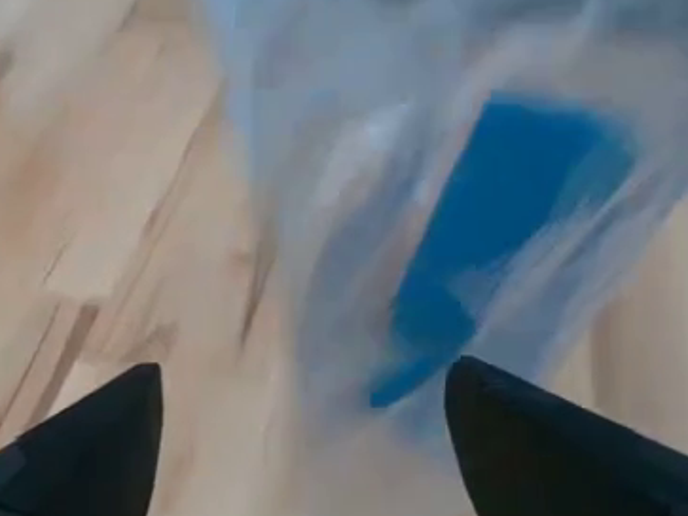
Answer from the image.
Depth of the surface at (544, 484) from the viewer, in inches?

Approx. 3.1 inches.

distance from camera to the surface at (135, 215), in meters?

Approx. 0.318 meters.

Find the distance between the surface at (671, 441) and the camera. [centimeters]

Approx. 27.0 centimeters.

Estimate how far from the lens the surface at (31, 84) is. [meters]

Approx. 0.380 meters.

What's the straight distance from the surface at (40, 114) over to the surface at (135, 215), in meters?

Approx. 0.111 meters.

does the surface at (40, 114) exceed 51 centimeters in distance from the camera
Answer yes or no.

No.

